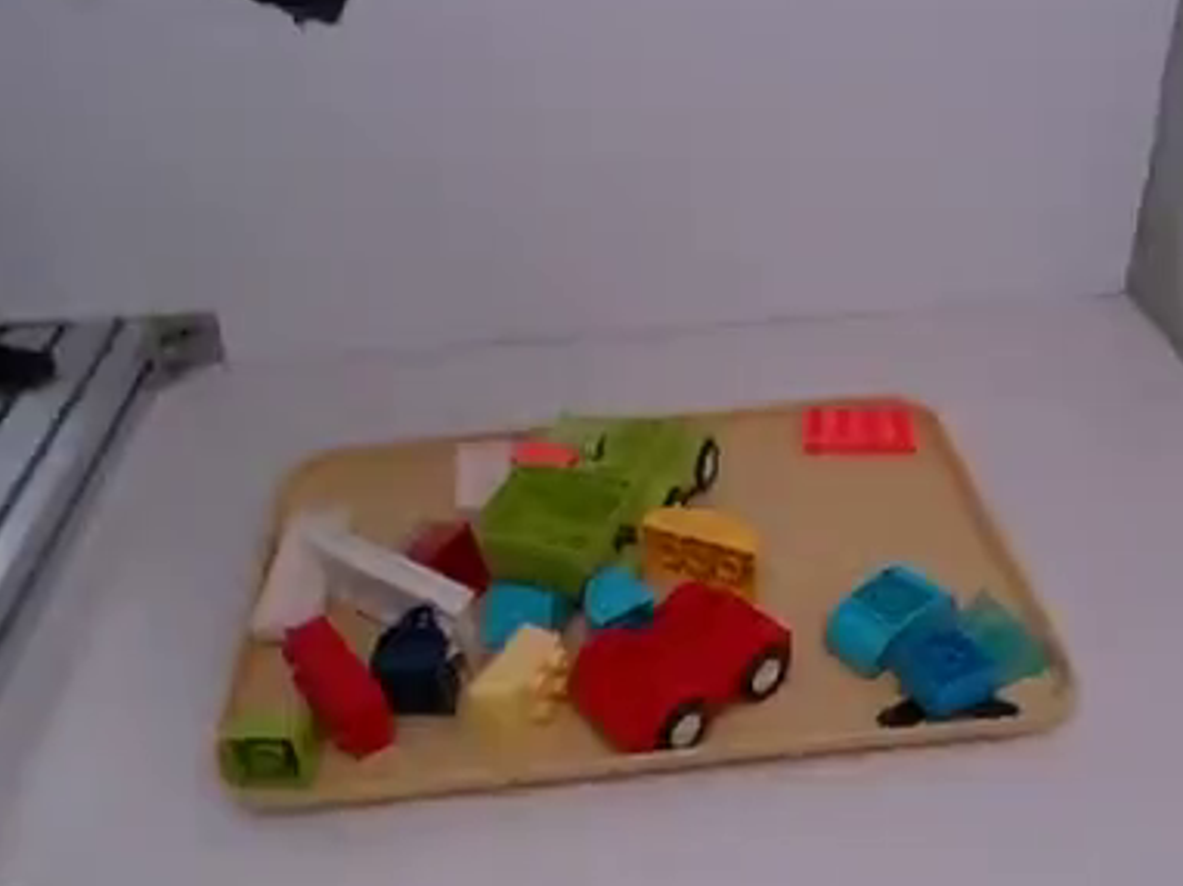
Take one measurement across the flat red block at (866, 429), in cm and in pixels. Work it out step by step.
True size ≈ 6.4 cm
Edges: (803, 429), (915, 429)
Size in pixels = 915 − 803 = 112 px
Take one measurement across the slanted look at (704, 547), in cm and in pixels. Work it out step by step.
True size ≈ 6.1 cm
Edges: (638, 533), (756, 559)
Size in pixels = √((756 − 638)² + (559 − 533)²) = 121 px
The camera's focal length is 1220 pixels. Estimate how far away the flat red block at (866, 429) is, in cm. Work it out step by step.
Depth = focal length × true size / size in pixels = 1220 × 6.4 / 112 = 69.7 cm
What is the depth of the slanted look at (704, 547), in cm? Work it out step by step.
Depth = focal length × true size / size in pixels = 1220 × 6.1 / 121 = 61.5 cm
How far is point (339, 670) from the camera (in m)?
0.523
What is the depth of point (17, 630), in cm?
60.5
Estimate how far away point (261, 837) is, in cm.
49.9
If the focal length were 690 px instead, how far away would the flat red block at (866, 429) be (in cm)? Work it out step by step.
Depth = focal length × true size / size in pixels = 690 × 6.4 / 112 = 39.4 cm
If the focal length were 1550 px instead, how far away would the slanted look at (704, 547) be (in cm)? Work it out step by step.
Depth = focal length × true size / size in pixels = 1550 × 6.1 / 121 = 78.1 cm
